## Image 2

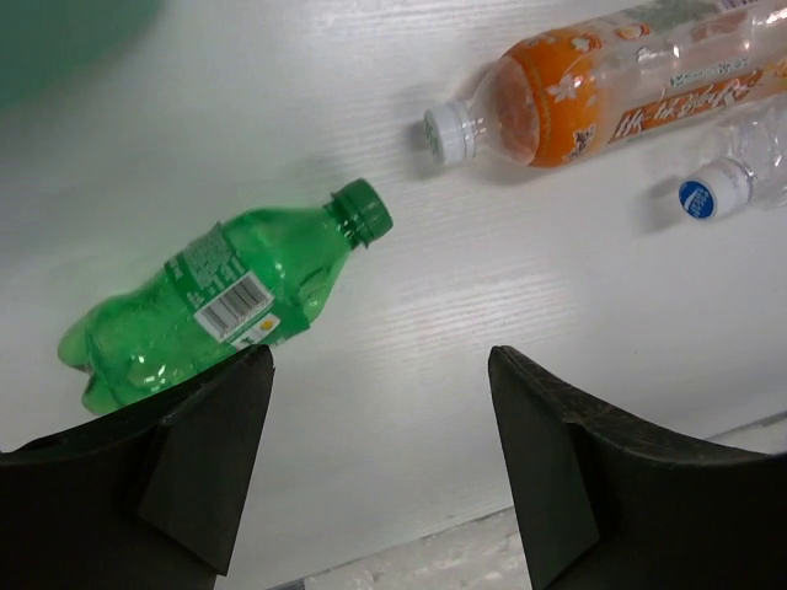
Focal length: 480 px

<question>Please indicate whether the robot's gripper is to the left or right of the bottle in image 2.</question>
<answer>right</answer>
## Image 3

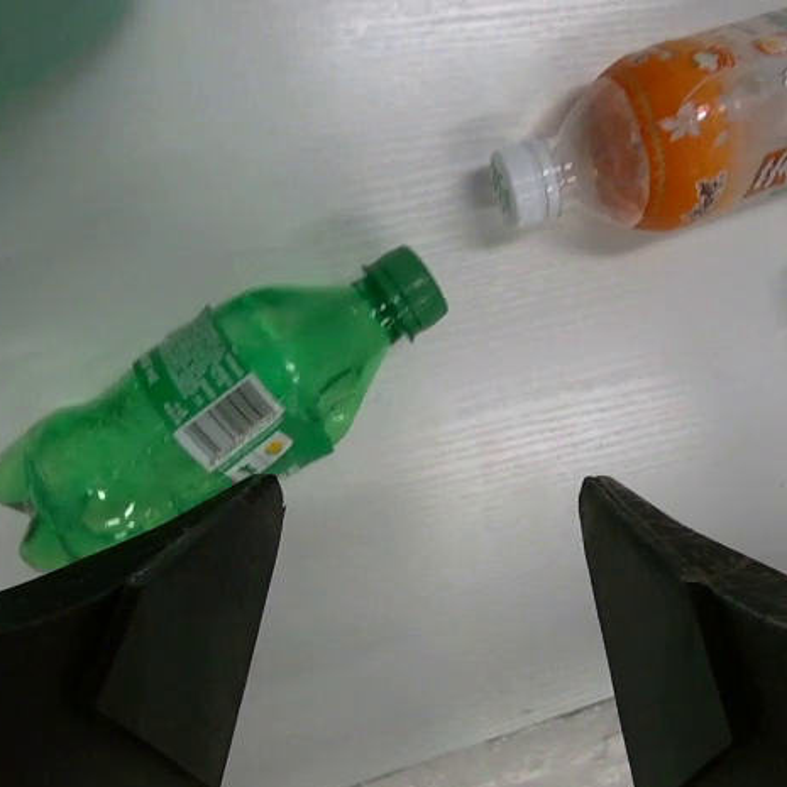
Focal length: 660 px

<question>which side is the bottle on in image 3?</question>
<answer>left</answer>
